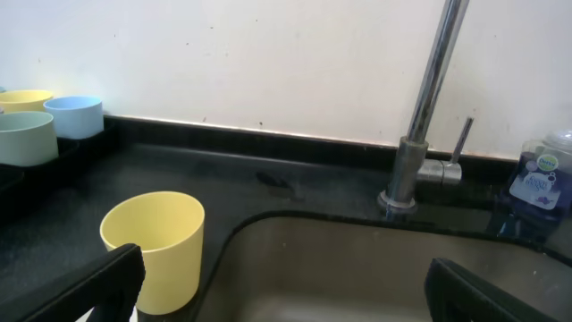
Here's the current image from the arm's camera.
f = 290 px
### Euclidean distance, fingertips → the tap at [414, 169]?
Distance is 348 millimetres.

### The distance from the gripper fingertips to the yellow cup at [155, 220] is what?
The gap is 205 millimetres.

